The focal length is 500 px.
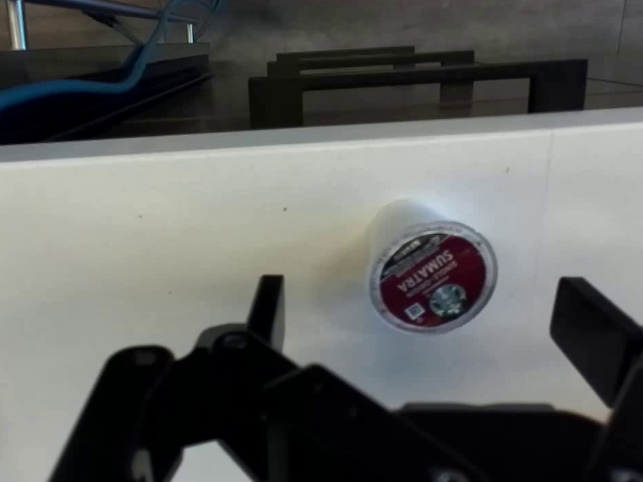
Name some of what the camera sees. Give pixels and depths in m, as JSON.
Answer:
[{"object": "pod", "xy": [434, 276], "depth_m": 0.190}]

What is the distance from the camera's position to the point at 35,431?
10.40 inches

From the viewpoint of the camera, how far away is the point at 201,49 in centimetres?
83.2

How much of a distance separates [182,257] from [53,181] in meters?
0.062

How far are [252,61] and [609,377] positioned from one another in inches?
37.72

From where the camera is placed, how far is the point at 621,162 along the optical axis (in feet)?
0.728

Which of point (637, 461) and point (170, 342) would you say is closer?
point (637, 461)

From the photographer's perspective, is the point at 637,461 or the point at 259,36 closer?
the point at 637,461

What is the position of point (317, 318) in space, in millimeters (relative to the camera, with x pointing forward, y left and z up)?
(246, 2, -38)

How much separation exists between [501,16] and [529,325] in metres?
0.893

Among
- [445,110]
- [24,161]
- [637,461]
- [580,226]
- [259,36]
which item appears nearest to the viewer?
[637,461]

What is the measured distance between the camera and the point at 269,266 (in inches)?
9.19

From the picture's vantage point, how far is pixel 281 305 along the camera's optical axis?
14.4 cm

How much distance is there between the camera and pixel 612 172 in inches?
8.80

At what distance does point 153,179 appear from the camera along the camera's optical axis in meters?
0.215

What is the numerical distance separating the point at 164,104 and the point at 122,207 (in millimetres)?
320

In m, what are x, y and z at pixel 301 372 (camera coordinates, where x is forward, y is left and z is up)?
(0.097, 0.004, -0.025)

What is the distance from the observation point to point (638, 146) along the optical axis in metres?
0.219
